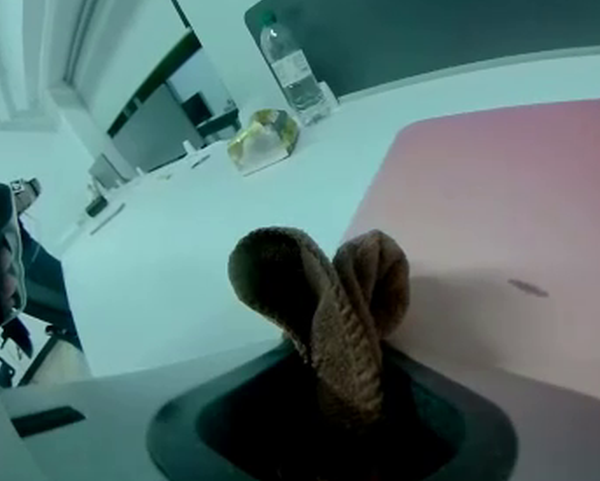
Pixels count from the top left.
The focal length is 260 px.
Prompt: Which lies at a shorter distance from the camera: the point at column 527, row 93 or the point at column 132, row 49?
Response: the point at column 527, row 93

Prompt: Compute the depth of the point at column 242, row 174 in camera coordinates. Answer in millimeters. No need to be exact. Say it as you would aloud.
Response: four hundred thirty-one millimetres

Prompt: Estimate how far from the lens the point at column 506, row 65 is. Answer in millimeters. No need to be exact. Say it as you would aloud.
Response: two hundred seventy-seven millimetres

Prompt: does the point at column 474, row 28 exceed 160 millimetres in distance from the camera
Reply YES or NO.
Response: YES

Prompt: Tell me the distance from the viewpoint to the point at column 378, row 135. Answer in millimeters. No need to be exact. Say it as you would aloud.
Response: three hundred seven millimetres

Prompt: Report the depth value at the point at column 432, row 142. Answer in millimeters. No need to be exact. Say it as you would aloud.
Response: two hundred thirty-five millimetres

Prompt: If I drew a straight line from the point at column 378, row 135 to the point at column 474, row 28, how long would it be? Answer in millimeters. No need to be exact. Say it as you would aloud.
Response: two hundred forty-two millimetres

